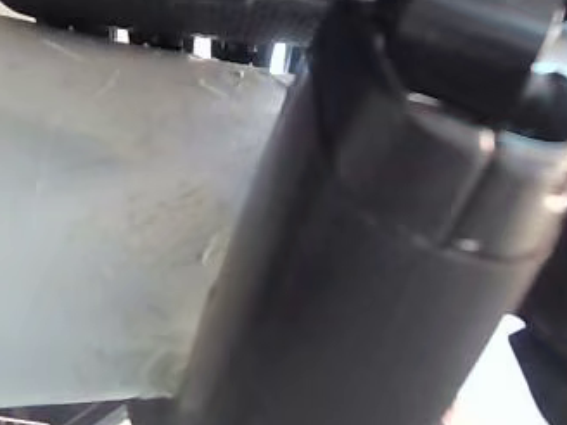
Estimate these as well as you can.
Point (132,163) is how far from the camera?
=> 3.0 in
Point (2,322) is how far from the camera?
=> 3.1 in
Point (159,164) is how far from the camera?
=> 3.0 in
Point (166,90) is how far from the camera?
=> 3.1 in
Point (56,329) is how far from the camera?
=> 3.2 in
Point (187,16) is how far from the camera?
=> 2.6 in
